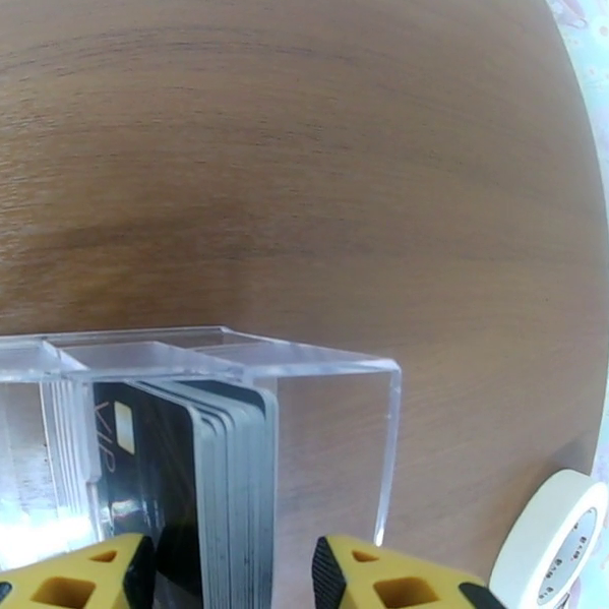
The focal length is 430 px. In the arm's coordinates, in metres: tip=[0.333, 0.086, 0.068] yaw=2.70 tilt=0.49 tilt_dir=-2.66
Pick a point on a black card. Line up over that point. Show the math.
Black card: at (147, 489)
Where the gripper would land: (256, 542)
Error right in the image: about -0.023 m
Error up in the image: about 0.013 m
Image right, in the arm's axes = (cos(yaw), sin(yaw)) = (cos(2.70), sin(2.70)) = (-0.904, 0.427)
Image up, in the arm's axes = (-sin(yaw), cos(yaw)) = (-0.427, -0.904)
Move = error right * image right + error up * image up = -0.023 * (-0.904, 0.427) + 0.013 * (-0.427, -0.904) = (0.015, -0.022) m
Goal = tip + move = (0.333, 0.086) + (0.015, -0.022) = (0.348, 0.064) m
Distance to move = sqrt(0.015^2 + (-0.022)^2) = 0.027 m
Already lined up (within 0.02 m)? 0.027 >= 0.02, so no
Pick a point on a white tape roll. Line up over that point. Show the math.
White tape roll: at (548, 545)
Where the gripper would land: (256, 542)
Error right in the image: about 0.198 m
Error up in the image: about -0.092 m
Image right, in the arm's axes = (cos(yaw), sin(yaw)) = (cos(2.70), sin(2.70)) = (-0.904, 0.427)
Image up, in the arm's axes = (-sin(yaw), cos(yaw)) = (-0.427, -0.904)
Move = error right * image right + error up * image up = 0.198 * (-0.904, 0.427) + (-0.092) * (-0.427, -0.904) = (-0.140, 0.168) m
Goal = tip + move = (0.333, 0.086) + (-0.140, 0.168) = (0.193, 0.254) m
Distance to move = sqrt((-0.140)^2 + 0.168^2) = 0.219 m
Already lined up (within 0.02 m)? 0.219 >= 0.02, so no
